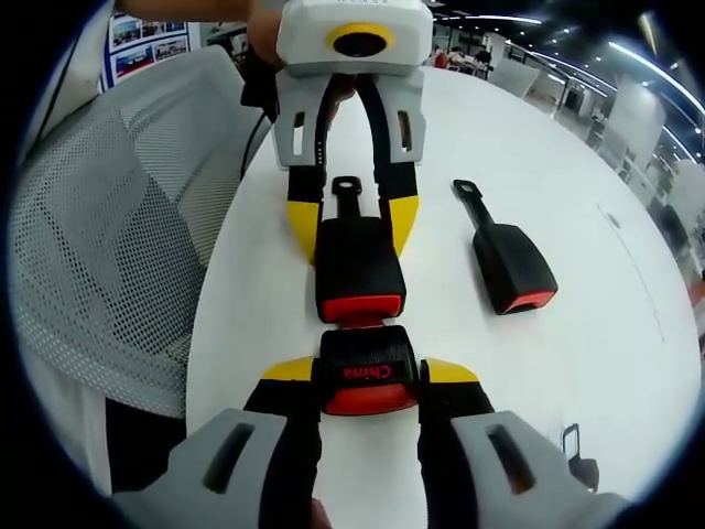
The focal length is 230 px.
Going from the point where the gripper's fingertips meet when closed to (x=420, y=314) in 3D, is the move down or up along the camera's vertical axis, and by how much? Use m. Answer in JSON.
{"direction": "up", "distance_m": 0.028}

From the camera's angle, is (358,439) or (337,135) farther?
(337,135)

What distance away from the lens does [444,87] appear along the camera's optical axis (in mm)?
541

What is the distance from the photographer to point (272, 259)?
0.570 ft

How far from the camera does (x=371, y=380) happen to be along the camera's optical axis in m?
0.103

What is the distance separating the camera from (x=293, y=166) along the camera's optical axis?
128 mm

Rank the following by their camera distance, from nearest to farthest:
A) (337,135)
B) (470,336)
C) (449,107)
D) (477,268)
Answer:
(470,336) → (477,268) → (337,135) → (449,107)

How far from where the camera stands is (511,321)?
14.8 cm

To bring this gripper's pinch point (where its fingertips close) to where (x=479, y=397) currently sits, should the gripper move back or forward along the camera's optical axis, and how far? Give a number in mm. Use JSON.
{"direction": "back", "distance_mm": 57}

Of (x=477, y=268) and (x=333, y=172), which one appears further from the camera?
(x=333, y=172)

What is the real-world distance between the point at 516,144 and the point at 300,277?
1.465ft

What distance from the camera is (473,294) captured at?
0.529 ft

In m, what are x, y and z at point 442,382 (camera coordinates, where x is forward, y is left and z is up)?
(0.083, -0.034, -0.049)

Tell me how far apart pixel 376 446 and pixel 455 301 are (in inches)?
4.38

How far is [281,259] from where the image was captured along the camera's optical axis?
0.571ft

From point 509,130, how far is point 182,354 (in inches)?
24.68

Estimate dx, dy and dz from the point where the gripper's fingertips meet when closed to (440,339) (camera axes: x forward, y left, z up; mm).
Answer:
(15, -48, 13)

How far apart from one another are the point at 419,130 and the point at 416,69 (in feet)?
0.135

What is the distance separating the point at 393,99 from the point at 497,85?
1.679m

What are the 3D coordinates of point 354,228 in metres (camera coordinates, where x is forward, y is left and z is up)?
(0.157, 0.004, 0.024)

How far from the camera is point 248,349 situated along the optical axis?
130mm

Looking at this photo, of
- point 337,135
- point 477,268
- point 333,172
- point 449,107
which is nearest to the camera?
point 477,268

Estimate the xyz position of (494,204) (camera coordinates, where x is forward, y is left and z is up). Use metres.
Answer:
(0.227, -0.151, 0.067)

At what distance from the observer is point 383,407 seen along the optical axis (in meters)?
0.099

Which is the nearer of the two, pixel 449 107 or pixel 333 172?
pixel 333 172

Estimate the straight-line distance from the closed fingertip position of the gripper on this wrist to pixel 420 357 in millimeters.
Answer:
34

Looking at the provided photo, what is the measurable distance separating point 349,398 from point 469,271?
0.133 meters
